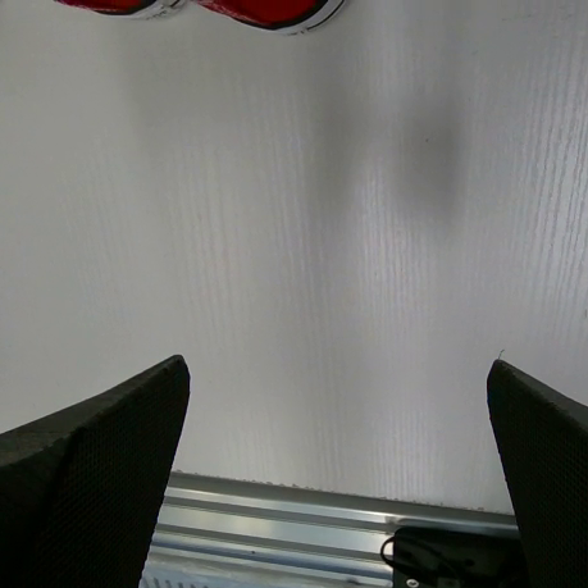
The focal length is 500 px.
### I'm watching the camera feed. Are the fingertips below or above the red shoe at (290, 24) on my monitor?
The fingertips appear below the red shoe at (290, 24) in the camera image.

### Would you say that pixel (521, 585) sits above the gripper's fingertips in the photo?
No.

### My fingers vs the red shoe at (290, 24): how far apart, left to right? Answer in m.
About 0.019 meters to the left, I think.

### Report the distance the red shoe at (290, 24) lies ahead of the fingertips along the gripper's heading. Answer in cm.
About 12.3 centimeters.

